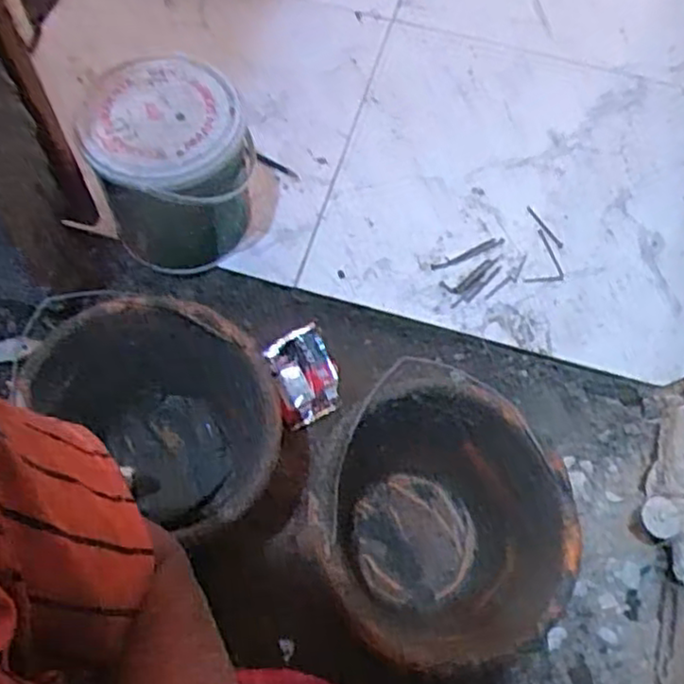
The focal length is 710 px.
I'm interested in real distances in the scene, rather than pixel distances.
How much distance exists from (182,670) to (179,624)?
0.027 metres

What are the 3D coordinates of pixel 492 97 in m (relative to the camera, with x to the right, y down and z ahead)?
(0.225, -0.365, 1.067)

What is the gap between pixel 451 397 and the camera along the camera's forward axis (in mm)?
699

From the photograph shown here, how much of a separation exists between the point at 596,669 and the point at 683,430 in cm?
27.3

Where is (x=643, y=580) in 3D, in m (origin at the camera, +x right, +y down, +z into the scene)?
(0.336, 0.265, 0.794)

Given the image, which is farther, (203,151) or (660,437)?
(660,437)

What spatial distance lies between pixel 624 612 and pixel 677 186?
570 millimetres

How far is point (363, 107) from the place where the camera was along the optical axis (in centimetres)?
101.8

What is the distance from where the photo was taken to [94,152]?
2.418ft

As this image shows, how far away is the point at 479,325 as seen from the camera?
895 millimetres

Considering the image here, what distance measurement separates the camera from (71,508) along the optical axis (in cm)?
34.3

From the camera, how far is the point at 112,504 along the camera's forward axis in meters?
0.382

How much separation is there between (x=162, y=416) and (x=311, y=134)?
17.99 inches

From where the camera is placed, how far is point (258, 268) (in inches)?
35.71

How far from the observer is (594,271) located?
3.074ft

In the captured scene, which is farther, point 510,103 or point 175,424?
point 510,103

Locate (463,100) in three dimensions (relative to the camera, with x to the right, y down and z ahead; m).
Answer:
(0.180, -0.359, 1.060)

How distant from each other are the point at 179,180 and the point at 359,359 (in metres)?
0.320

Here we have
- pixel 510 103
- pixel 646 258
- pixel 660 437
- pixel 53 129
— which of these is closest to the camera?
pixel 53 129

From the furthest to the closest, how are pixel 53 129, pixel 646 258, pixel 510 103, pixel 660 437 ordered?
pixel 510 103 > pixel 646 258 > pixel 660 437 > pixel 53 129

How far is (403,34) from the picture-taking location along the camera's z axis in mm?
1114

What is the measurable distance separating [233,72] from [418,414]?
600mm

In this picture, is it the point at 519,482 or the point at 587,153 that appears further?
the point at 587,153
